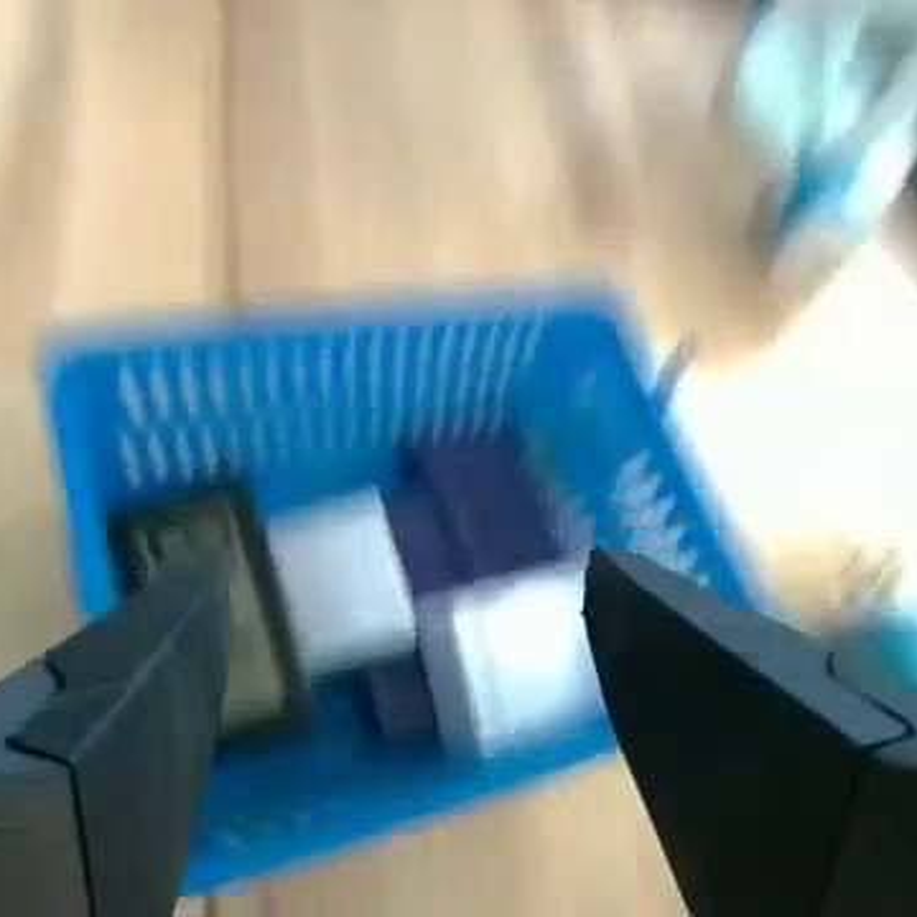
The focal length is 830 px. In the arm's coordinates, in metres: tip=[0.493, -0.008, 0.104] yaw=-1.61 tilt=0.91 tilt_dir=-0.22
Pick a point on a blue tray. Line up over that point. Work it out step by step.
Blue tray: at (110, 396)
Going straight down, the gripper lands at: (316, 721)
Gap right in the image: about -0.051 m
Gap up in the image: about 0.065 m
Image right, in the arm's axes = (cos(yaw), sin(yaw)) = (cos(-1.61), sin(-1.61)) = (-0.039, -0.999)
Image up, in the arm's axes = (-sin(yaw), cos(yaw)) = (0.999, -0.039)
Move = gap right * image right + gap up * image up = -0.051 * (-0.039, -0.999) + 0.065 * (0.999, -0.039) = (0.067, 0.048) m
Target = tip + move = (0.493, -0.008) + (0.067, 0.048) = (0.560, 0.040) m
Distance to move = sqrt(0.067^2 + 0.048^2) = 0.082 m
Lined up already (within 0.02 m)? 0.082 >= 0.02, so no
